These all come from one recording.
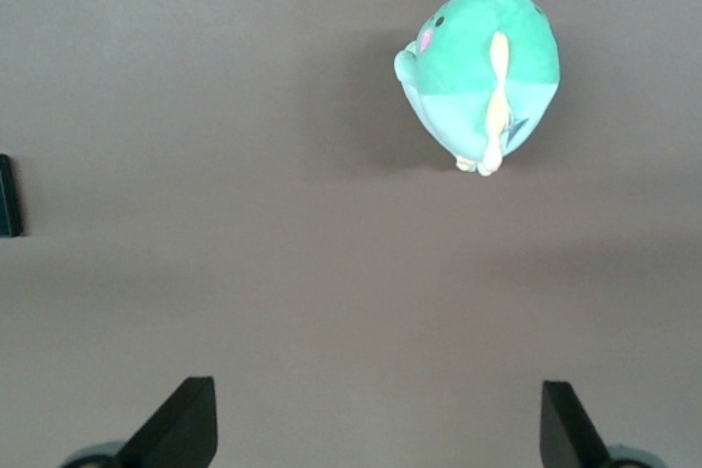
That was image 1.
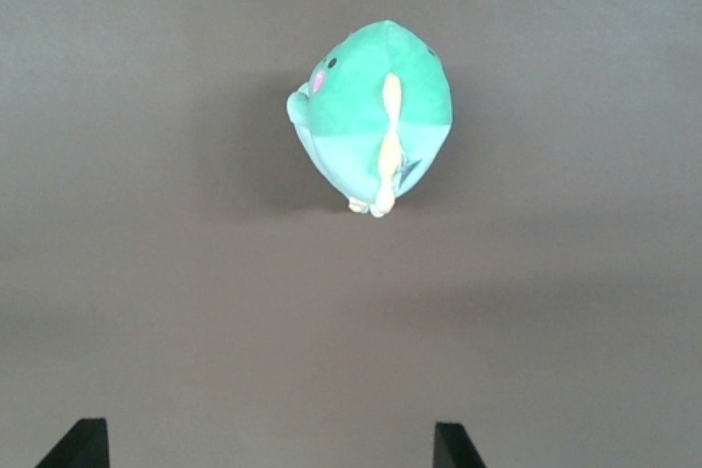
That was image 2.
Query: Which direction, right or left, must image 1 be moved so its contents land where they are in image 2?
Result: left
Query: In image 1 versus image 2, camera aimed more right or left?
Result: left
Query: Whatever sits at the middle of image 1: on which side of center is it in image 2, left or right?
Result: left
